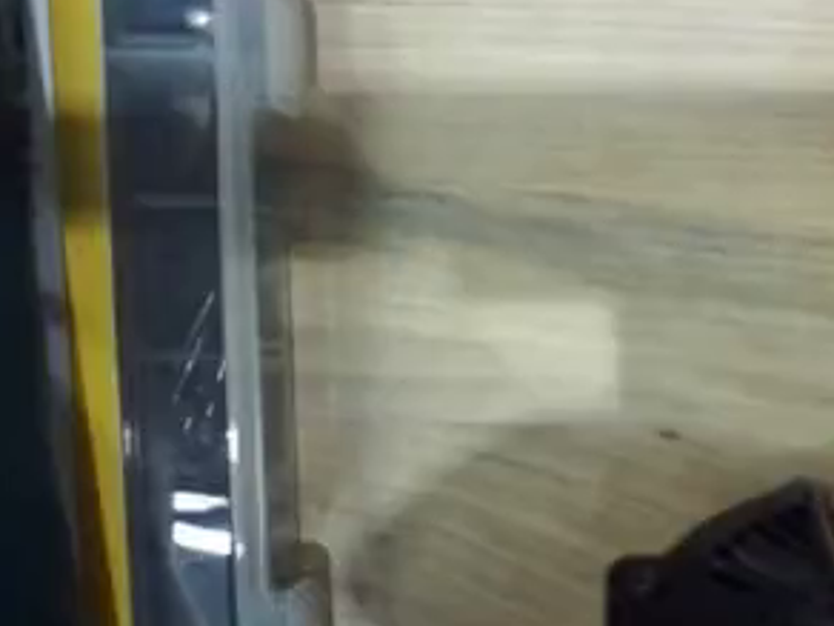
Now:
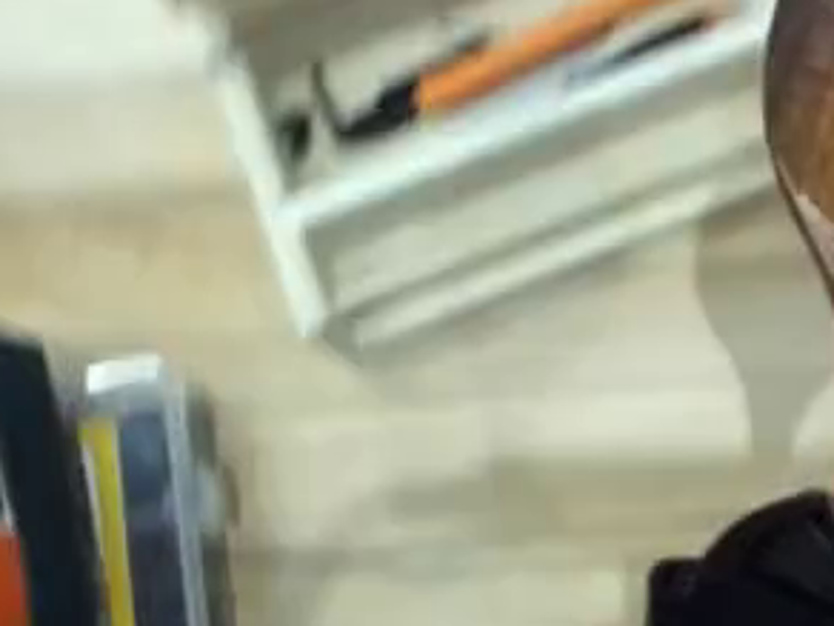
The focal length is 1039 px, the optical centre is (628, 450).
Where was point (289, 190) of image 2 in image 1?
out of view
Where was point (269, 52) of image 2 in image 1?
out of view
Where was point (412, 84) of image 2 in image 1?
out of view
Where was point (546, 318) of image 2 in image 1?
out of view
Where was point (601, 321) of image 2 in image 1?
out of view
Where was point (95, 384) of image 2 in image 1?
out of view
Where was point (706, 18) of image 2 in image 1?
out of view
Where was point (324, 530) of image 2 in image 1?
[469, 161]
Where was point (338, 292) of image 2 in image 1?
out of view
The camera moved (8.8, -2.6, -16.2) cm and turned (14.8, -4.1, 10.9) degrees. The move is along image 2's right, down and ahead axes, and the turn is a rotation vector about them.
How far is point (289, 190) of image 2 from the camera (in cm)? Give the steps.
Match in image 1: out of view, so can't triangulate
Estimated depth: about 35.9 cm
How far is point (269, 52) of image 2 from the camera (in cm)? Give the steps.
Match in image 1: out of view, so can't triangulate
Estimated depth: about 36.8 cm
